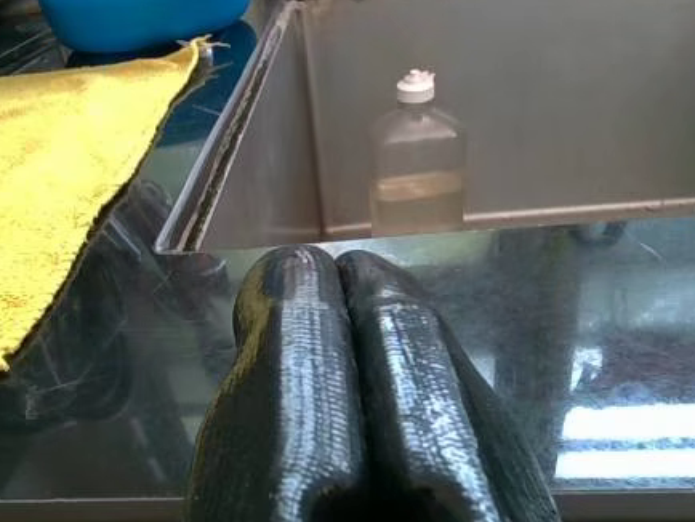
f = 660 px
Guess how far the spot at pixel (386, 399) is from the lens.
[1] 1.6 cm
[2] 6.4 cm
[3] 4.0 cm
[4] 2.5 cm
[2]

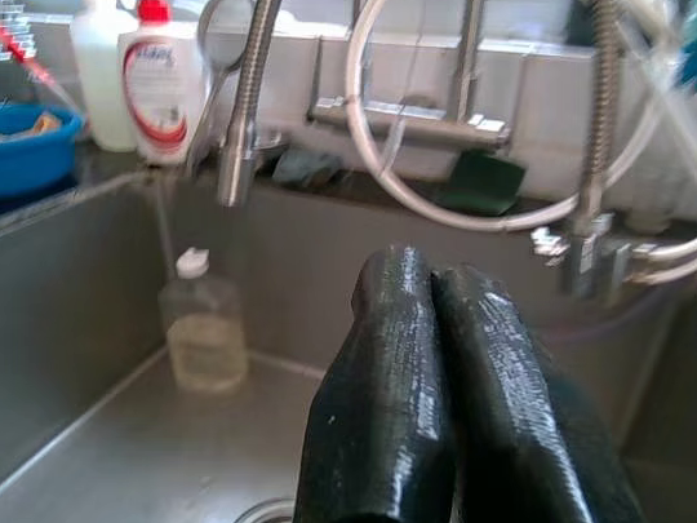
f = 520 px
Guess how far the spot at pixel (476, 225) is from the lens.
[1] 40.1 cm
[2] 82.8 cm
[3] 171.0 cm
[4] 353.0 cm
[1]

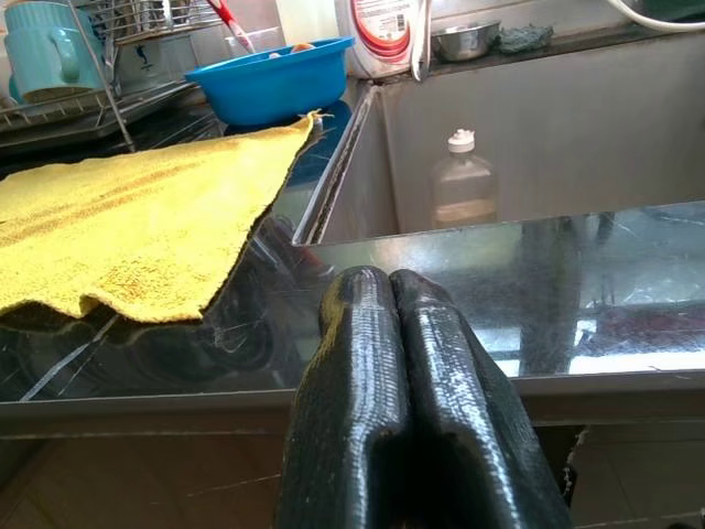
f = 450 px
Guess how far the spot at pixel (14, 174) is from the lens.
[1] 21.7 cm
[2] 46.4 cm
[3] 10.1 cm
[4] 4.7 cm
[2]

